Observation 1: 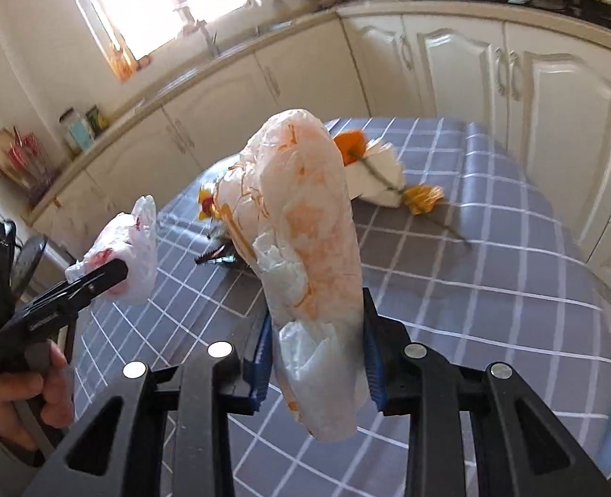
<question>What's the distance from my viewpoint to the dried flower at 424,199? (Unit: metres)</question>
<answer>Looks like 0.229 m.</answer>
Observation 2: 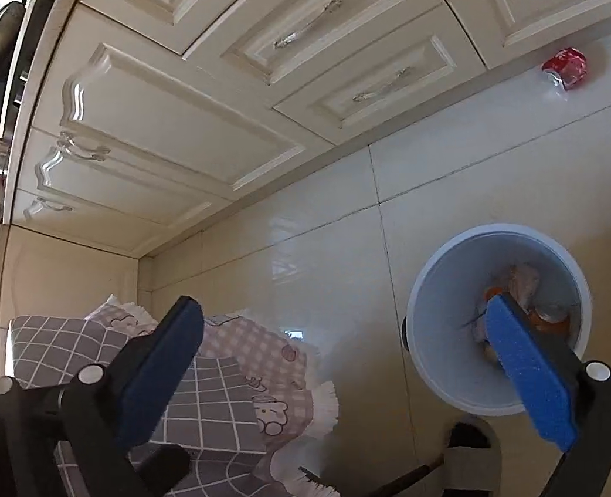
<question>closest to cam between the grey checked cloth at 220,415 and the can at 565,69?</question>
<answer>The grey checked cloth, by the look of it.</answer>
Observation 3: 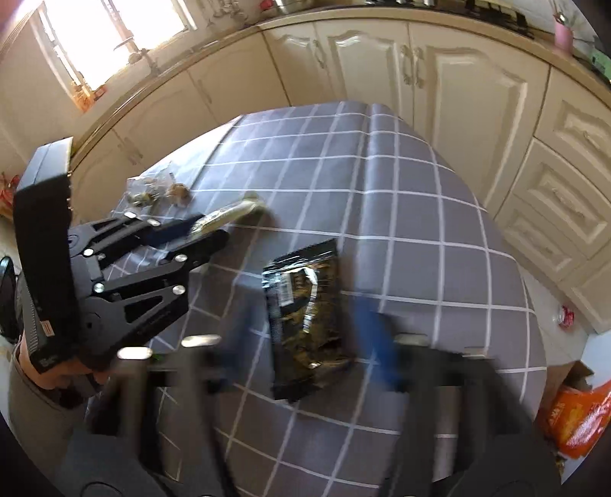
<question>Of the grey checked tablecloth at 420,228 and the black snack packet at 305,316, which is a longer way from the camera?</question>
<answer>It's the grey checked tablecloth.</answer>
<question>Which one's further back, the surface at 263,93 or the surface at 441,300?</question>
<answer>The surface at 263,93 is further away.</answer>
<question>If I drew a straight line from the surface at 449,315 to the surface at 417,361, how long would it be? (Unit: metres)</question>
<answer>That's roughly 0.062 m.</answer>
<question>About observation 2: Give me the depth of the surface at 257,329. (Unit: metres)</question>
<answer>Maybe 0.632 m.</answer>
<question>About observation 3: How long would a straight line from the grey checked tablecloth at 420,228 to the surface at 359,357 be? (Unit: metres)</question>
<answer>Close to 0.090 m.</answer>
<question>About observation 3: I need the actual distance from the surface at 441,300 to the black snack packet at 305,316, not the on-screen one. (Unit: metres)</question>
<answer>About 0.079 m, straight-line.</answer>
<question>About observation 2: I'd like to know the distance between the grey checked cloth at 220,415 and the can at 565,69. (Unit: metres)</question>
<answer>That's roughly 0.826 m.</answer>
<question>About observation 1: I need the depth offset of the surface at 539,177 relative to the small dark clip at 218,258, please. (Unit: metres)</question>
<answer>It's 0.362 m farther away.</answer>
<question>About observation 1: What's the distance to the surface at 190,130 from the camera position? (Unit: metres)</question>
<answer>Somewhere near 1.067 m.</answer>
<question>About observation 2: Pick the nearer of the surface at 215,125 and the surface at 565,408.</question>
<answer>The surface at 565,408, by the look of it.</answer>
